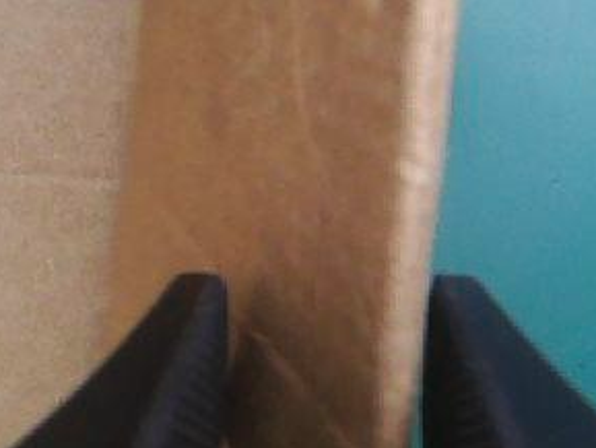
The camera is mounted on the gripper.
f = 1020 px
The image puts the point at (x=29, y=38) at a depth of 7.2 inches.
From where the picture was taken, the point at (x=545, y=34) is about 7.4 inches away.
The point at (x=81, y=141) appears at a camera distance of 7.4 inches.
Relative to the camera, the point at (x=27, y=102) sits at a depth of 7.4 inches.
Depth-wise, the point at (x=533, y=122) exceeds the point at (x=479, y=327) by 3.3 inches.
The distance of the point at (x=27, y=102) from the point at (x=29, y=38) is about 0.5 inches.
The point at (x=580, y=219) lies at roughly 7.7 inches from the camera.
